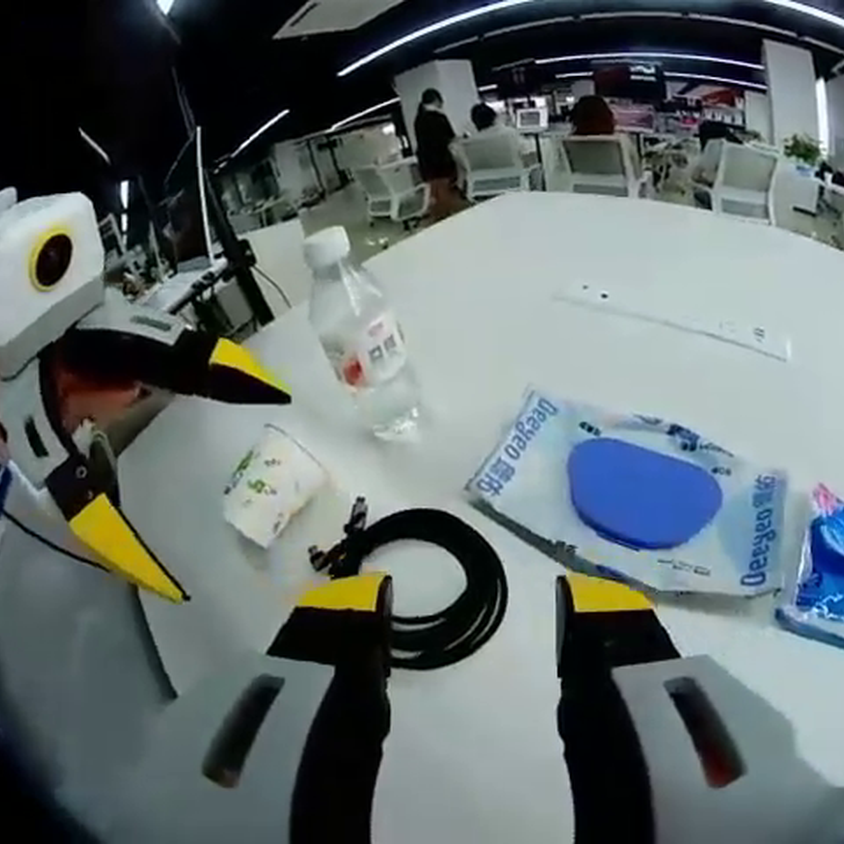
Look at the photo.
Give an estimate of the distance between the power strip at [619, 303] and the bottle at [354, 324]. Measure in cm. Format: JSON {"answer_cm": 31.6}
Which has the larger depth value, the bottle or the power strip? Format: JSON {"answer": "power strip"}
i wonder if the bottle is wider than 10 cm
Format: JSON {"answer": false}
